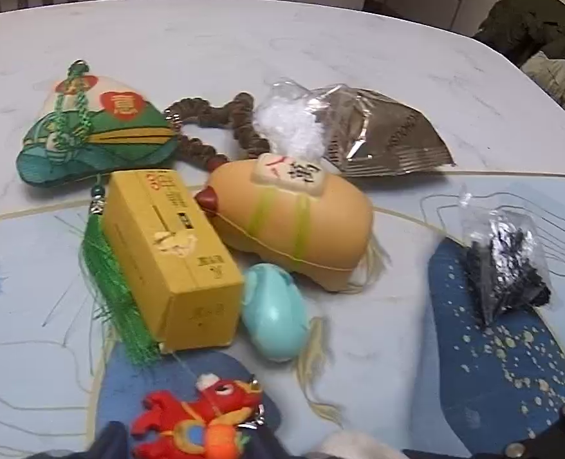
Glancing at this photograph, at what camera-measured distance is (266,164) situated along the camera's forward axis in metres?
0.198

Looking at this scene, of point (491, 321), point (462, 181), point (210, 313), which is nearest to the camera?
point (210, 313)

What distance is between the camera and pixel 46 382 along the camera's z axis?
0.158 metres

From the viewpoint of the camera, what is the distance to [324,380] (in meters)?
0.187

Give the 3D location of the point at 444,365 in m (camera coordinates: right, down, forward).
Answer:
(0.077, 0.059, 0.207)

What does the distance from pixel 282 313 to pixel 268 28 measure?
335 millimetres

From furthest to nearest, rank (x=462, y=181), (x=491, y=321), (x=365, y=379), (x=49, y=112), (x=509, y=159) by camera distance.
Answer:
1. (x=509, y=159)
2. (x=462, y=181)
3. (x=491, y=321)
4. (x=49, y=112)
5. (x=365, y=379)

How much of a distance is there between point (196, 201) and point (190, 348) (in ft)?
0.199

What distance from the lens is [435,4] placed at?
2460 millimetres

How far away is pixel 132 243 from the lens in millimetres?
179

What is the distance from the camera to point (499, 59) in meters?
0.554

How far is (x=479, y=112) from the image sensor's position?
16.06 inches

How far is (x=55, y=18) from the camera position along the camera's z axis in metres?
0.382

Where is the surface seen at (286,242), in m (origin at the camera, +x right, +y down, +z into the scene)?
(0.002, 0.005, 0.194)

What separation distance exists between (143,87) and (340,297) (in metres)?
0.198

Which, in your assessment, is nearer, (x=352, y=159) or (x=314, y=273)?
(x=314, y=273)

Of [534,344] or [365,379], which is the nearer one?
[365,379]

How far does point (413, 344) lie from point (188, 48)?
283 millimetres

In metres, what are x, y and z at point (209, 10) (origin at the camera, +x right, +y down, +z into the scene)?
(-0.061, -0.216, 0.432)

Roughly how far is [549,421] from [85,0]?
3.459ft

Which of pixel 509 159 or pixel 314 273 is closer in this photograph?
pixel 314 273

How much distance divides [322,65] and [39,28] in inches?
9.69

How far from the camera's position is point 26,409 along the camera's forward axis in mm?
149
